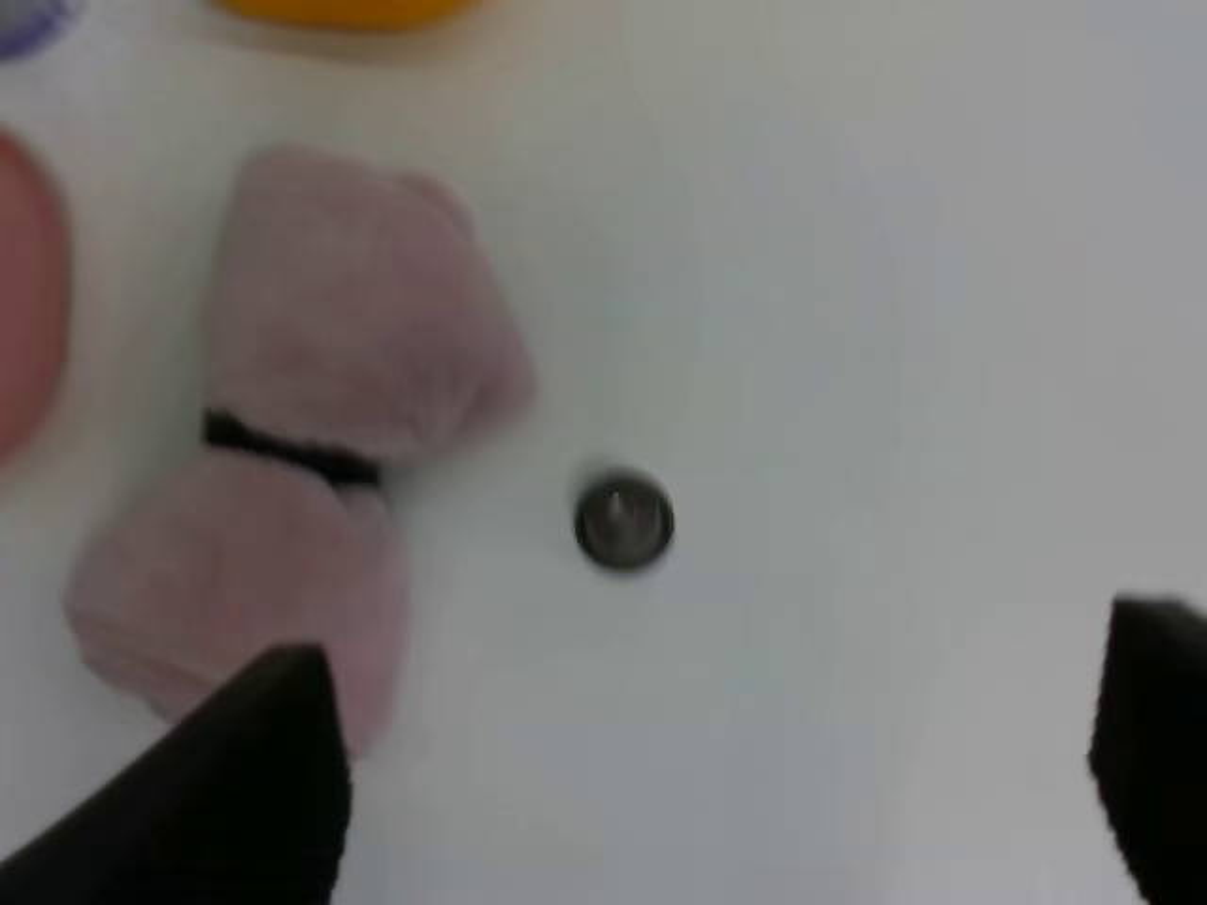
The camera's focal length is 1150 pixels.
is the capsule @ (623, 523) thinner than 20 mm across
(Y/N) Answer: N
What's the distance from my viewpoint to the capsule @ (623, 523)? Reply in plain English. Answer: The capsule @ (623, 523) sits 0.403 m from the camera.
